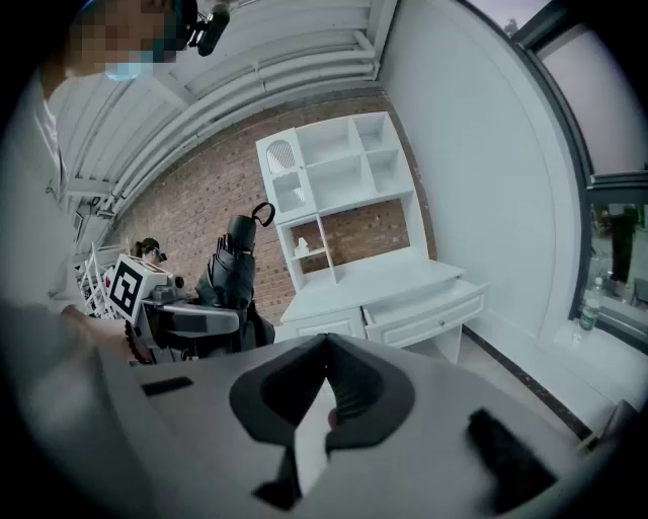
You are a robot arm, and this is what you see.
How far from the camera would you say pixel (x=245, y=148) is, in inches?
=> It's about 48.6 in away.
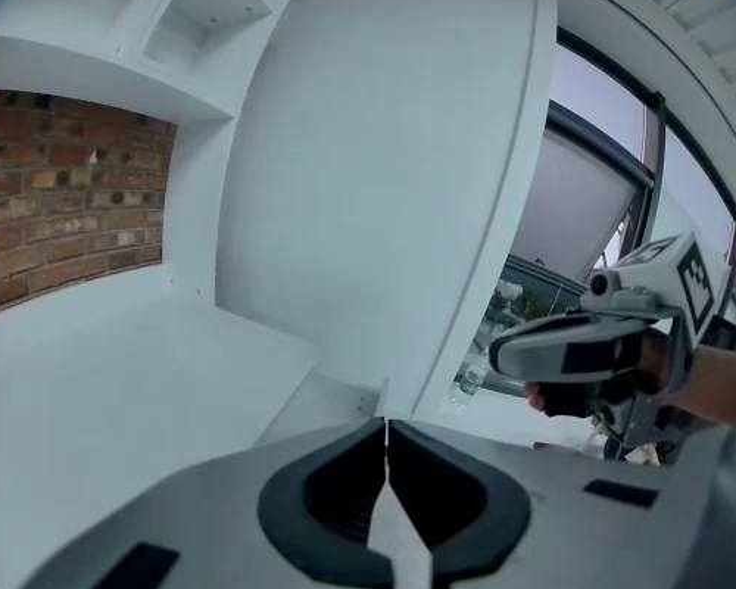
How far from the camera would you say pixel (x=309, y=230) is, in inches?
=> It's about 31.9 in away.
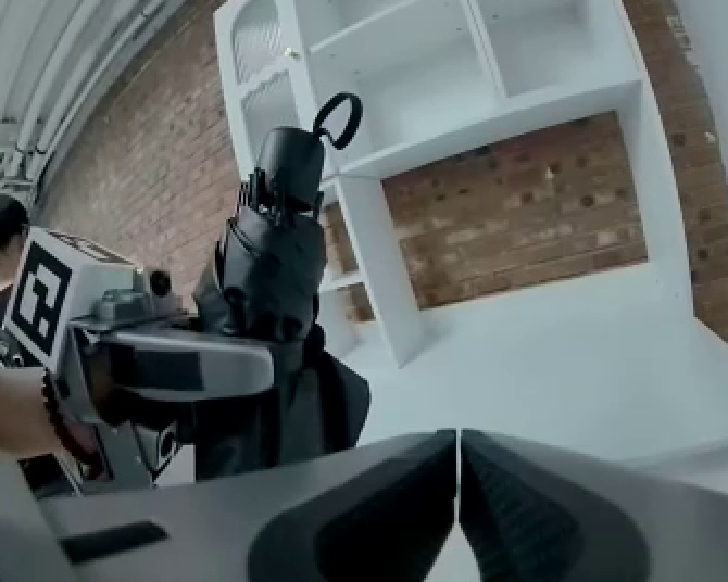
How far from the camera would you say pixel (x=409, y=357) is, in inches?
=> It's about 34.9 in away.
